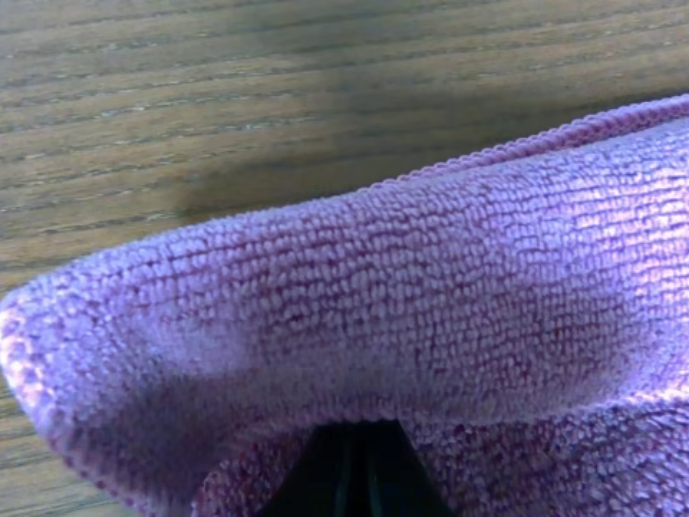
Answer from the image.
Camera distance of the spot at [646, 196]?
roughly 7.9 centimeters
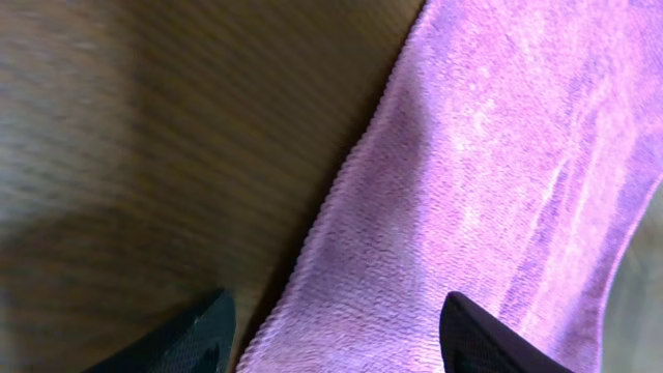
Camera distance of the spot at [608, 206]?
roughly 26.8 centimeters
